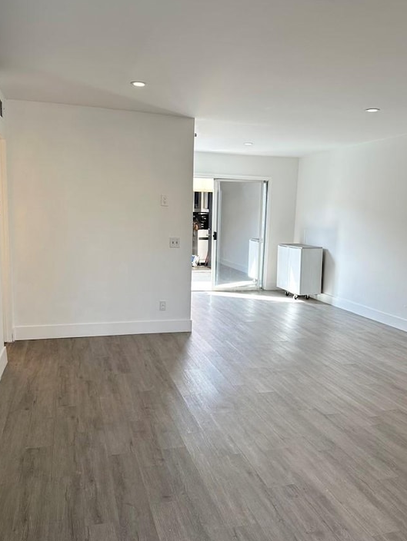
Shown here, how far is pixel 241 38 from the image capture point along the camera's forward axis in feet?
8.77

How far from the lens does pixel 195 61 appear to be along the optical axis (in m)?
3.14

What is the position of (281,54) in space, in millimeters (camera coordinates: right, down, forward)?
(501, -1380, 2919)

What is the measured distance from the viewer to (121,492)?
2256 millimetres

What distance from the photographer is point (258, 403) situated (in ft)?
11.0

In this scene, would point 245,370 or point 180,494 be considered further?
point 245,370

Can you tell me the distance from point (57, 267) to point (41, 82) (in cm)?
183

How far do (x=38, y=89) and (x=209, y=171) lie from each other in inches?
162

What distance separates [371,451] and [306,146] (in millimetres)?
5026

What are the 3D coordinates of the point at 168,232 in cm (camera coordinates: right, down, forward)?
(-39, -42, 509)

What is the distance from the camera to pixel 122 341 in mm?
4843

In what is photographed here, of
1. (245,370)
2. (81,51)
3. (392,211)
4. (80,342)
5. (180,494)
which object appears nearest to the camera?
(180,494)

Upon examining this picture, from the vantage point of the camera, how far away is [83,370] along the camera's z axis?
13.0ft

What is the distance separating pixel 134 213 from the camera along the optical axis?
196 inches

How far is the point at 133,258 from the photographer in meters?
5.02

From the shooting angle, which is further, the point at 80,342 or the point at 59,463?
the point at 80,342

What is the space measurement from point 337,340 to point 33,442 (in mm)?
3501

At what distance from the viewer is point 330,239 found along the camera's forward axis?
23.6ft

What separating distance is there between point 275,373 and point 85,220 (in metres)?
2.52

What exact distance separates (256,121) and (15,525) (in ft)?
14.4

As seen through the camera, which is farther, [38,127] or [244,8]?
[38,127]

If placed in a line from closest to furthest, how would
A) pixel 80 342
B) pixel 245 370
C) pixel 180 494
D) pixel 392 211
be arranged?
pixel 180 494 < pixel 245 370 < pixel 80 342 < pixel 392 211

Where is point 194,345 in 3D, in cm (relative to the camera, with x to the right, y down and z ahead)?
(-10, 79, 478)
